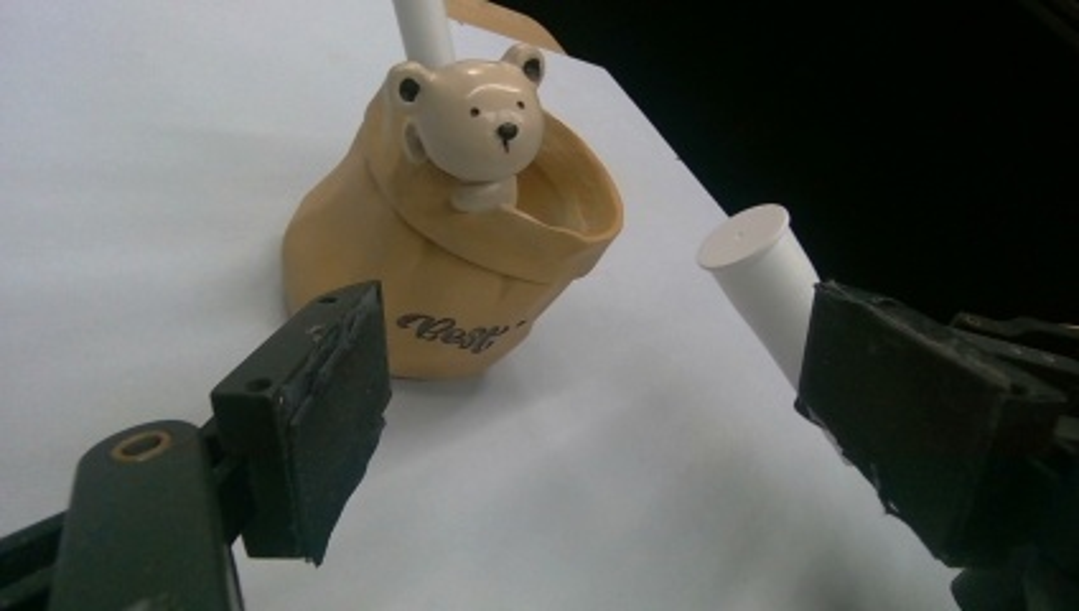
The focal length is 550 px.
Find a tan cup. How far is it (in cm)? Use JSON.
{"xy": [474, 271], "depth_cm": 14.4}
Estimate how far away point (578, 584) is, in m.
0.174
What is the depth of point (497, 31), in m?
0.496
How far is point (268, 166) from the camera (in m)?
0.206
